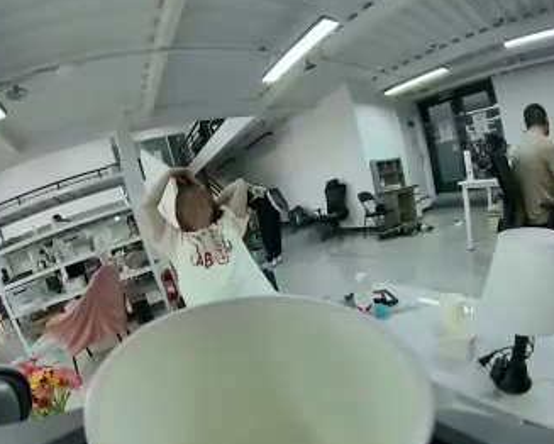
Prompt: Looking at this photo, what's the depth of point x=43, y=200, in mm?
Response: roughly 2575 mm

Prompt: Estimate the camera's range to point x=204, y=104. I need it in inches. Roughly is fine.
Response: roughly 161 in

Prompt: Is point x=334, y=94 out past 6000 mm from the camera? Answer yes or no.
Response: no

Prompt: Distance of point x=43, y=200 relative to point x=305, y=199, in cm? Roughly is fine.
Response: roughly 486 cm

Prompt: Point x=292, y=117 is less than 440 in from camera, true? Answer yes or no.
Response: yes

